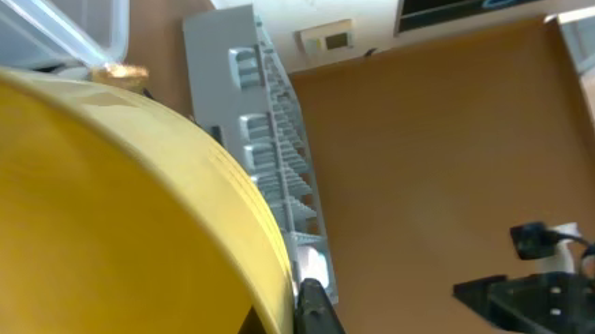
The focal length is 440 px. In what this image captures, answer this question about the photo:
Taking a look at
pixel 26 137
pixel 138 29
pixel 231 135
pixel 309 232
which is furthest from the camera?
pixel 309 232

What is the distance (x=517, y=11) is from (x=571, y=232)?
77.7 centimetres

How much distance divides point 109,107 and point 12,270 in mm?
78

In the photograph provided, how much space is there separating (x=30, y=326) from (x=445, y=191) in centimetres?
107.2

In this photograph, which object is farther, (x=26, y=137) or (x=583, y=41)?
(x=583, y=41)

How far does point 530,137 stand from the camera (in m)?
1.109

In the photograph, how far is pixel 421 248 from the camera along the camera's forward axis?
3.578 ft

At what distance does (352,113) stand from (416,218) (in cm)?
31.5

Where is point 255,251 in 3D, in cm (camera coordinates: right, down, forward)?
(-0.8, 1.5, 8.1)

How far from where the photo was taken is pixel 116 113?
0.268 ft

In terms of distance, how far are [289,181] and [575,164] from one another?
0.752m

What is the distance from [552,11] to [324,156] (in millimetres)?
672

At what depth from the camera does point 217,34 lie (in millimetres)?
592

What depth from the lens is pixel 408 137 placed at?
1.143 metres

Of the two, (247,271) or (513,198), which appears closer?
(247,271)

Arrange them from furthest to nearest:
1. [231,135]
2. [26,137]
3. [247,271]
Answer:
[231,135]
[26,137]
[247,271]

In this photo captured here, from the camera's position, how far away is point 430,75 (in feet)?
3.832

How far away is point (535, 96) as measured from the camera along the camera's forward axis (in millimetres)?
1122

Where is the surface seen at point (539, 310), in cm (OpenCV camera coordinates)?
(25.2, 14.9, 46.5)

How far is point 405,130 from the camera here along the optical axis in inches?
45.17

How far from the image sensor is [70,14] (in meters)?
0.169

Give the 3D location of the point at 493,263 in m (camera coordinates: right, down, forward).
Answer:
(0.469, 0.231, 1.069)

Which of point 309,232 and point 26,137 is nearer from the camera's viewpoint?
point 26,137
